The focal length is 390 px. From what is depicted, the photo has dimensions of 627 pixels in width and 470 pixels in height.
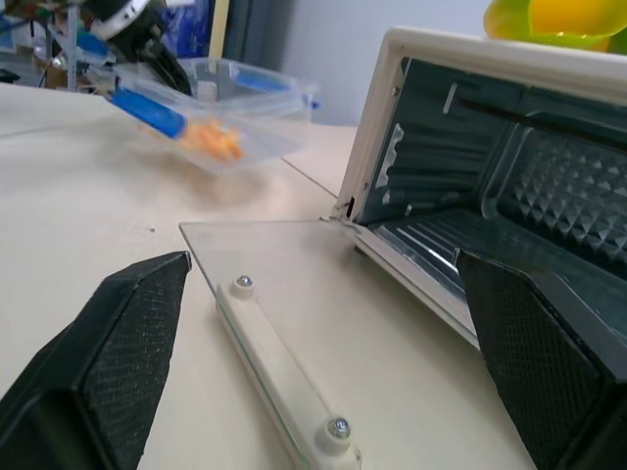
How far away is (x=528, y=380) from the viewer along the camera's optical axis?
0.070 metres

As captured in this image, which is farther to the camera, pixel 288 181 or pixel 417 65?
pixel 288 181

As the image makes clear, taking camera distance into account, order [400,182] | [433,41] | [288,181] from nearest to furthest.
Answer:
[433,41] → [400,182] → [288,181]

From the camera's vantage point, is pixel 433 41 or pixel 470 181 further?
pixel 470 181

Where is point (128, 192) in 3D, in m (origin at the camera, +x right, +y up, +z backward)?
(-0.170, 0.040, -0.364)

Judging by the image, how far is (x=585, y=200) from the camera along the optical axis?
14.18 inches

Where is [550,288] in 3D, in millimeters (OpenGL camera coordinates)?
(43, -10, -69)

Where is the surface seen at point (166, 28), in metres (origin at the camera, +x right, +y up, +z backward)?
(-0.149, 0.216, -0.402)

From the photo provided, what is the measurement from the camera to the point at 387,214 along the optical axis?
0.346 m

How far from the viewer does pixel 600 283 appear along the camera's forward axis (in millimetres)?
326

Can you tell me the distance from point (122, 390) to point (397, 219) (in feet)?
1.024

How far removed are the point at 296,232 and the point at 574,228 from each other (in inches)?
10.56

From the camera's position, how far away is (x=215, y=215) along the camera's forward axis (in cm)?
36.5

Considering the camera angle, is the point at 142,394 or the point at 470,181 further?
the point at 470,181

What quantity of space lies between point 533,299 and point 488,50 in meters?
0.203

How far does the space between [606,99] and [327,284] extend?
209 mm

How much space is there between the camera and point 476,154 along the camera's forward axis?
15.38 inches

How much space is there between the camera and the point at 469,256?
9.5 centimetres

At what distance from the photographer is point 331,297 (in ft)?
0.968

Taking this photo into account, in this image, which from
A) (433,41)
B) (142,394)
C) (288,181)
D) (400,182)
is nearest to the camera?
(142,394)

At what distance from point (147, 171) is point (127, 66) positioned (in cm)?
11.5

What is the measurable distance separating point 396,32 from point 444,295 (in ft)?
0.591

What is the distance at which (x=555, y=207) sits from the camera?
0.382 m
